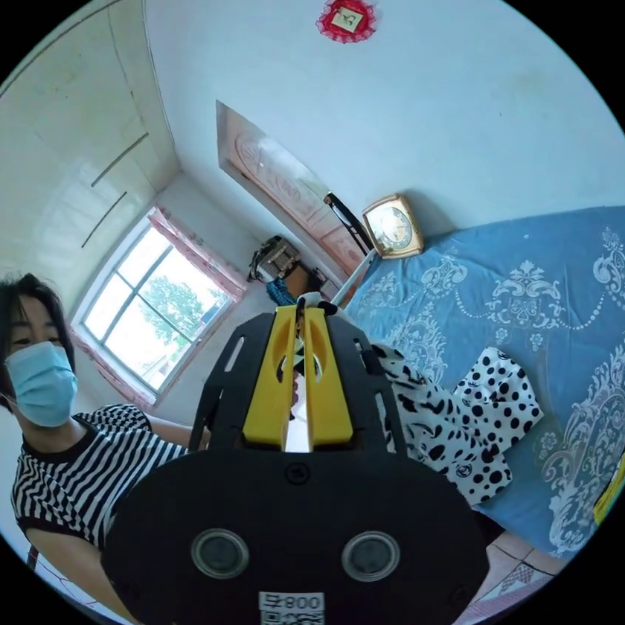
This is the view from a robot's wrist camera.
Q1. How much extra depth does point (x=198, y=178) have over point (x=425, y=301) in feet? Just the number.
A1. 5.2

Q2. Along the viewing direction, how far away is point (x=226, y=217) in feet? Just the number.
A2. 9.0

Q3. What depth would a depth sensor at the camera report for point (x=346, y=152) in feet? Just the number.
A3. 3.0

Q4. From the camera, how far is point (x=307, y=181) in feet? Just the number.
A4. 4.6

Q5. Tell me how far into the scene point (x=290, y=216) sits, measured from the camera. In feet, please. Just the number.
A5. 6.8

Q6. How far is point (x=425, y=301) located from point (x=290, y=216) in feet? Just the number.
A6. 5.8

